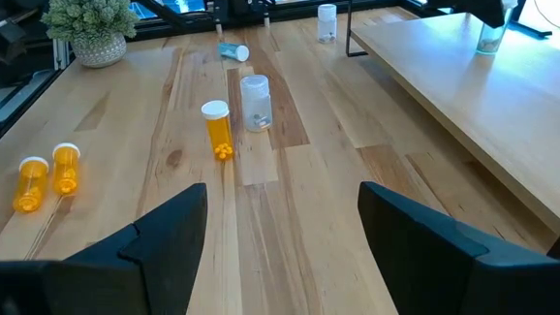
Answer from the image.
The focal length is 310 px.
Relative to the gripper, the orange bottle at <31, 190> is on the left.
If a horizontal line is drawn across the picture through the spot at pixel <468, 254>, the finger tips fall above it.
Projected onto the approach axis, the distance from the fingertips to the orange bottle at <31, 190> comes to 18.0 centimetres.
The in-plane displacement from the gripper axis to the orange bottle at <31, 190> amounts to 24.0 centimetres to the left and 10.1 centimetres down.
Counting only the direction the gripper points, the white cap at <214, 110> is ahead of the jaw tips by 20.6 centimetres.
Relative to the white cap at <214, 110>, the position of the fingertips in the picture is lower.
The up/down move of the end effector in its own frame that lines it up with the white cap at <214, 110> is 2.5 centimetres down.
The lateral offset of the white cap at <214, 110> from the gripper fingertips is 5.4 centimetres to the left.
